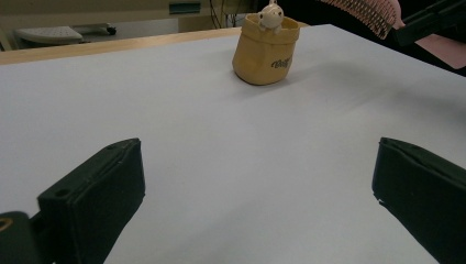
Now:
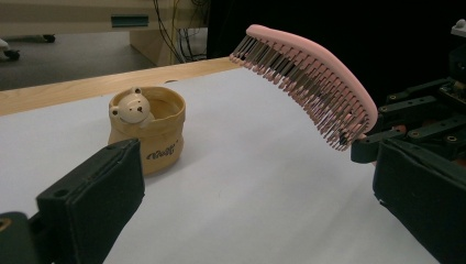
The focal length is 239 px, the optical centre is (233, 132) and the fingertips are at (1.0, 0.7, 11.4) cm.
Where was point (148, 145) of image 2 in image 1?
[274, 53]
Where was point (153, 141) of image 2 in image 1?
[278, 49]
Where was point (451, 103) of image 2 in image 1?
out of view
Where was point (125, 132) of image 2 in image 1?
[261, 39]
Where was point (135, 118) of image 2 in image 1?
[275, 22]
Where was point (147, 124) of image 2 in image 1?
[279, 31]
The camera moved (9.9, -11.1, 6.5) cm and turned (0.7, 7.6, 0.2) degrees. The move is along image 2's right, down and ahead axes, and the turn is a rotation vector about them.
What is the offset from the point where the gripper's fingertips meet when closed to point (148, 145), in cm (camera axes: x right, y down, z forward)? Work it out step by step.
Same point in image 1: (274, 53)
Lens distortion: small
With the camera's turn undone = (274, 53) rotated by (-0.7, -7.6, -0.2) degrees = (242, 57)
Parallax in x = 242 - 148 = 94 px
Pixels from centre = 242 - 233 = 9 px
Depth = (focal length × move right - pixels from centre × move ahead) / parallax = (239 × 9.9 - 9 × 6.5) / 94 = (2366.1 - 58.5) / 94 = 2307.6 / 94 = 24.5 cm
Right of the camera = (x - centre x) × depth / focal length = (148 - 233) × 24.5 / 239 = -8.7 cm
Down from the camera = (y - centre y) × depth / focal length = (145 - 132) × 24.5 / 239 = 1.3 cm
Offset = (right, down, depth) - fingertips = (-8.7, 1.3, 24.5) - (1.0, 0.7, 11.4) = (-9.7, 0.6, 13.1) cm
Would the fingertips close on that exact spot? no
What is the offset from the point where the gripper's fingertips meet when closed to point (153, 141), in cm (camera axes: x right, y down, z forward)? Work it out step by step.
Same point in image 1: (278, 49)
Lens distortion: small
With the camera's turn undone = (278, 49) rotated by (-0.7, -7.6, -0.2) degrees = (245, 53)
Parallax in x = 245 - 153 = 92 px
Pixels from centre = 245 - 233 = 12 px
Depth = (focal length × move right - pixels from centre × move ahead) / parallax = (239 × 9.9 - 12 × 6.5) / 92 = (2366.1 - 78) / 92 = 2288.1 / 92 = 24.9 cm
Right of the camera = (x - centre x) × depth / focal length = (153 - 233) × 24.9 / 239 = -8.3 cm
Down from the camera = (y - centre y) × depth / focal length = (141 - 132) × 24.9 / 239 = 0.9 cm
Offset = (right, down, depth) - fingertips = (-8.3, 0.9, 24.9) - (1.0, 0.7, 11.4) = (-9.3, 0.2, 13.5) cm
Would the fingertips close on that exact spot? no
